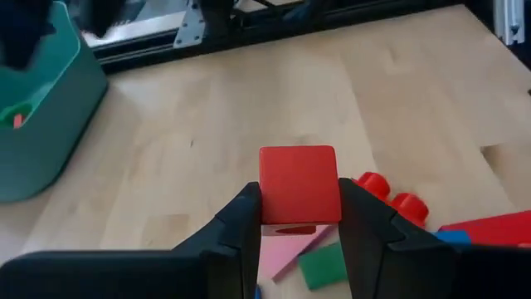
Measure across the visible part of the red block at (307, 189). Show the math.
True size ≈ 2.8 cm
Endpoints: (261, 191), (339, 188)
Size in the image = √((339 - 261)² + (191 - 188)²) = 78 px
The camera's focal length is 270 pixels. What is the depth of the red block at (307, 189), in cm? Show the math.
Depth = focal length · true size / size in the image = 270 · 2.8 / 78 = 9.7 cm
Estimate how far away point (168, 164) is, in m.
0.316
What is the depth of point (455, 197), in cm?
22.6
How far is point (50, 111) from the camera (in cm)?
32.4
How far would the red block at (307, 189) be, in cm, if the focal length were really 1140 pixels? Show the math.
Depth = focal length · true size / size in the image = 1140 · 2.8 / 78 = 40.9 cm
